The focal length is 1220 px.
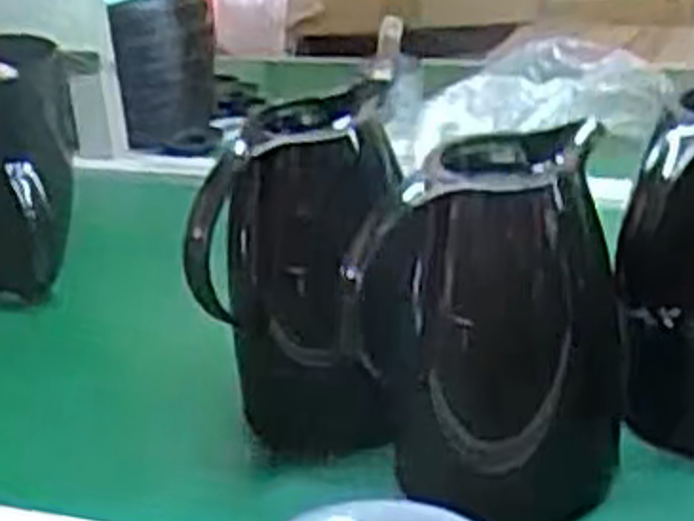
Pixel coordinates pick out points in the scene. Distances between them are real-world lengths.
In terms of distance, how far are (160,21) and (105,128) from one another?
11.9 cm

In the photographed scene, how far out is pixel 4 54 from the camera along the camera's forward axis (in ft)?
3.258

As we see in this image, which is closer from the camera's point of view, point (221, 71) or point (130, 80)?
point (130, 80)

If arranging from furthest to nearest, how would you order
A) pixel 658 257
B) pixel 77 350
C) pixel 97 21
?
pixel 97 21 → pixel 77 350 → pixel 658 257

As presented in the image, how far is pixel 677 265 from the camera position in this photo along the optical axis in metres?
0.720

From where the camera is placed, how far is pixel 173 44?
121.6cm

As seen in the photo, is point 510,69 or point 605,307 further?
point 510,69

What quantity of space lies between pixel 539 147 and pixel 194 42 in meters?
0.626

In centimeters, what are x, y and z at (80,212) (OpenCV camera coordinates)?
(-26.2, -4.8, 119.2)

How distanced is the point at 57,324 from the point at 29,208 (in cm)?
9.4

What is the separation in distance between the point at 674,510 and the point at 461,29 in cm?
134.4

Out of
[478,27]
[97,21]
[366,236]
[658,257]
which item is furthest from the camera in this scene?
[478,27]

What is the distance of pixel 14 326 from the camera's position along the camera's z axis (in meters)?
0.966

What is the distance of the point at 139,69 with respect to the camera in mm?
1219

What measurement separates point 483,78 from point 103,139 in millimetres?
380

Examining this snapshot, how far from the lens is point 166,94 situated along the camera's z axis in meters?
1.226

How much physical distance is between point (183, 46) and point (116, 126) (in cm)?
10.5

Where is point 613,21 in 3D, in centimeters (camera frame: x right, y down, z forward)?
(43.7, -39.3, 203.7)

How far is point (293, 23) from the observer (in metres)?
1.802

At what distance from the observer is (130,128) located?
1222mm

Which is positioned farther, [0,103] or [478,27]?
[478,27]

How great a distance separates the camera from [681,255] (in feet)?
2.355

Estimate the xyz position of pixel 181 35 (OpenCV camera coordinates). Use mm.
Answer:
(-167, -227, 1224)
